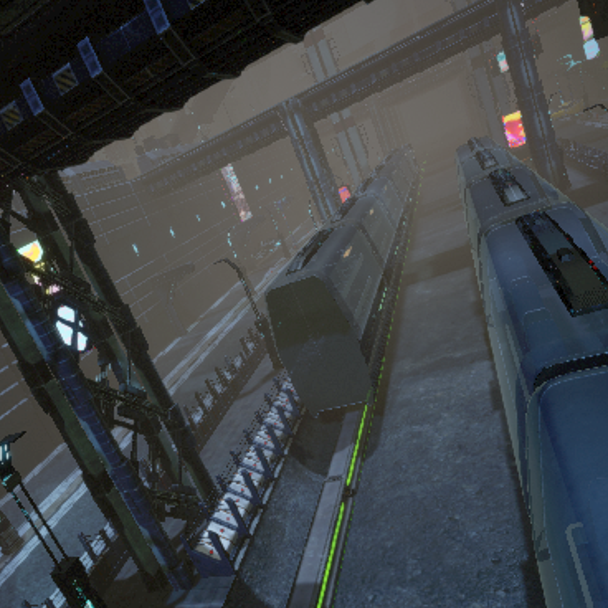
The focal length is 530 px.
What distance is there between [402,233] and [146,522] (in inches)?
1077

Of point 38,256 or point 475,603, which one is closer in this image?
point 475,603

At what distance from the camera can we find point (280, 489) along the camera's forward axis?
50.5ft

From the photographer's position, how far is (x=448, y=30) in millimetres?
33801

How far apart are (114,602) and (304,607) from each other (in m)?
5.27

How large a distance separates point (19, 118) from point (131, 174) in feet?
235

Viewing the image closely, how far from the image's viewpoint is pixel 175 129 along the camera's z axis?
64.8 metres

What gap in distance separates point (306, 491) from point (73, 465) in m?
12.7

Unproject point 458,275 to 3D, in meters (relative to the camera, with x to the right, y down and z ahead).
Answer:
(8.46, -1.48, 31.44)

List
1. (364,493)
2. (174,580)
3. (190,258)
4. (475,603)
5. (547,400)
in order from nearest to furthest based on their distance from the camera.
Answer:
(547,400), (475,603), (174,580), (364,493), (190,258)

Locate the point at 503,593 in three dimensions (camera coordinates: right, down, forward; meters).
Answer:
(3.92, 5.85, 10.80)

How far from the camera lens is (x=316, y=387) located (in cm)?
1826

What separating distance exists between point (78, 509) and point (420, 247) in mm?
30859

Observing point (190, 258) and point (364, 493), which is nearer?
point (364, 493)

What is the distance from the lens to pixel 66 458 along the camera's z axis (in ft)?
77.7

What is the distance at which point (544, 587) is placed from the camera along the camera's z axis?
10.7 meters

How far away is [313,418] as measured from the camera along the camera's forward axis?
1930 cm

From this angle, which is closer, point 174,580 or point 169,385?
point 174,580

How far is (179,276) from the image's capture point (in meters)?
37.4

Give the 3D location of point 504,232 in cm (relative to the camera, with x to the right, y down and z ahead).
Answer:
(489, -172, 1415)

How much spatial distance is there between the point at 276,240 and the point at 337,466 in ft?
148

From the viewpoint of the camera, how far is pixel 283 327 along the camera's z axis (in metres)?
17.8

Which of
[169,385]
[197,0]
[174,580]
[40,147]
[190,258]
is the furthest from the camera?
[190,258]
